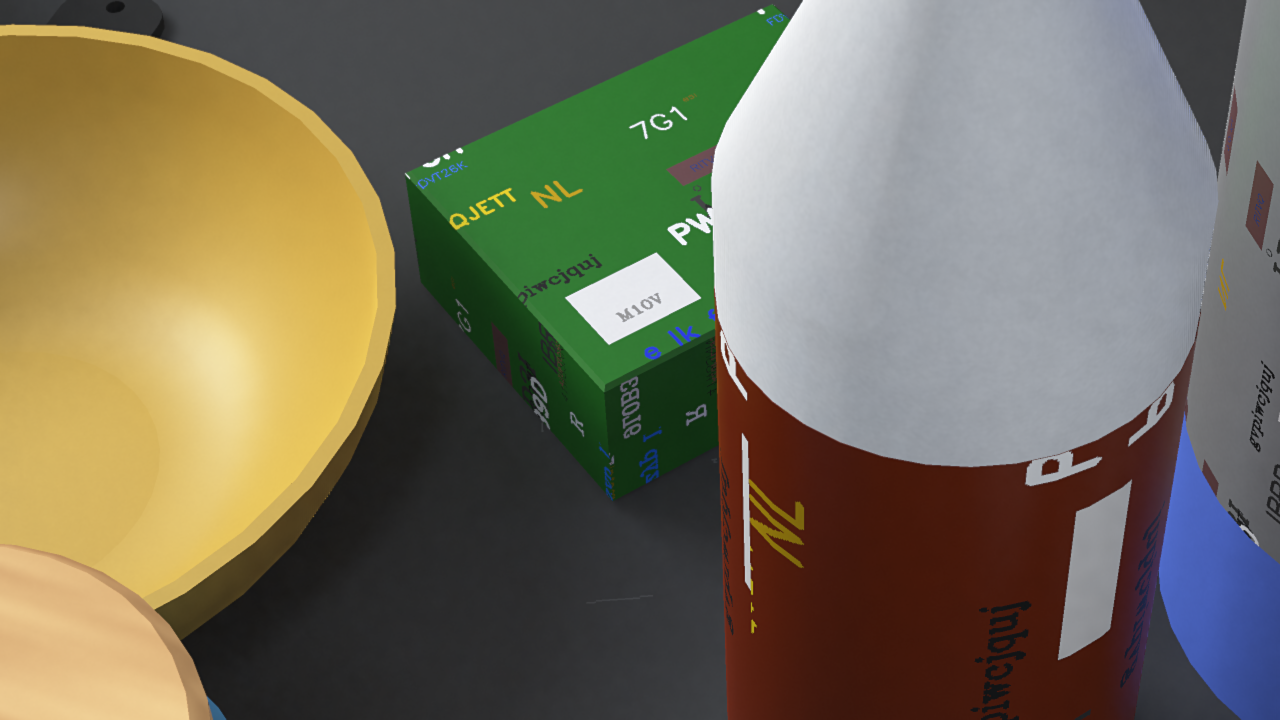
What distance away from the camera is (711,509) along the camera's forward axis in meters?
0.442

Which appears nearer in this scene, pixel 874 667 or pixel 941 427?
pixel 941 427

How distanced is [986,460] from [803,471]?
0.024 meters

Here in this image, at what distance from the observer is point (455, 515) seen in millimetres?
443

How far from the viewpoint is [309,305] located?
45.2 centimetres

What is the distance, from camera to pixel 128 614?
0.282m

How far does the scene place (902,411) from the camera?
29.5 cm

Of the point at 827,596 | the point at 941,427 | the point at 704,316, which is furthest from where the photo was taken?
the point at 704,316

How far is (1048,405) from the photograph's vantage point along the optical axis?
29.4 cm

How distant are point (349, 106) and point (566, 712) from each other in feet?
0.518

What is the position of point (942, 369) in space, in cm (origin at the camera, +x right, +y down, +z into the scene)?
(3.4, 0.1, 28.8)

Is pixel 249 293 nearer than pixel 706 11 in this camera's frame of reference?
Yes

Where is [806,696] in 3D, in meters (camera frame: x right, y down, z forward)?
(0.022, 0.045, 0.344)

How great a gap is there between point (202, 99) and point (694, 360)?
107 millimetres

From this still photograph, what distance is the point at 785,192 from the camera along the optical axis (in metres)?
0.291

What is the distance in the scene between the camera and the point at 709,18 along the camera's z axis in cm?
53.3

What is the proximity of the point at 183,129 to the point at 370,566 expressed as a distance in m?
0.093

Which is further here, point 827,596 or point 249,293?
point 249,293

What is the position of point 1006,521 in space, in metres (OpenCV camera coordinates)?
(0.044, 0.019, 0.307)

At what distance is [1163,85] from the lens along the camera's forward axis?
29.0 centimetres

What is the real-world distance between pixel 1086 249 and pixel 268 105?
210mm

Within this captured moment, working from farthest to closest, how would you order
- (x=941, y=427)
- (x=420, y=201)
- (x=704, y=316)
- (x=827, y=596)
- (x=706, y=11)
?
(x=706, y=11) → (x=420, y=201) → (x=704, y=316) → (x=827, y=596) → (x=941, y=427)

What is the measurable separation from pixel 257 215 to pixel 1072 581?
0.197 meters
